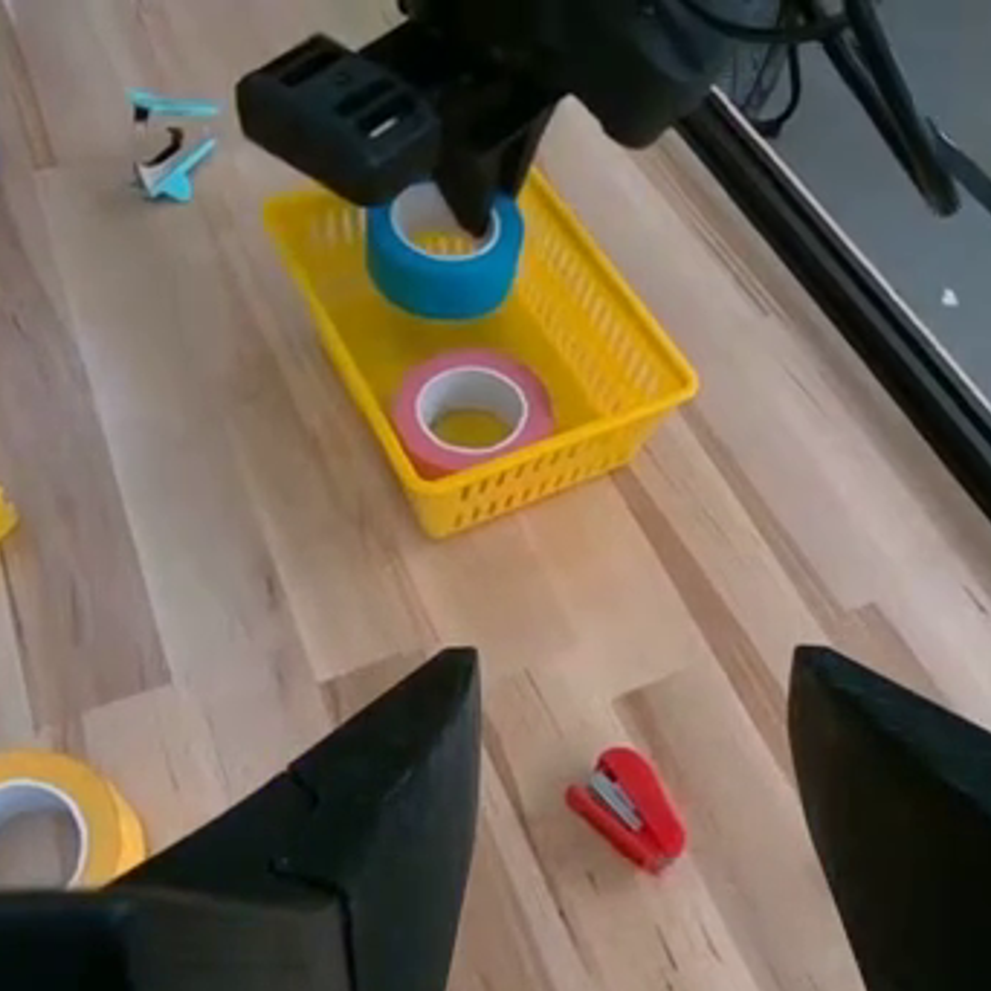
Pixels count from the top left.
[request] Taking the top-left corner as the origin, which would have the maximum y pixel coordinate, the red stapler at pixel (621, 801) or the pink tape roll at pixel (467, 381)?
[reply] the red stapler
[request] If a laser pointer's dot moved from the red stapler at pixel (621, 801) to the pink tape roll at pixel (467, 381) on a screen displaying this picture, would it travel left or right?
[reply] left
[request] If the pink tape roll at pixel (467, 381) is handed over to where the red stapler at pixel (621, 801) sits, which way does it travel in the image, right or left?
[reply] right
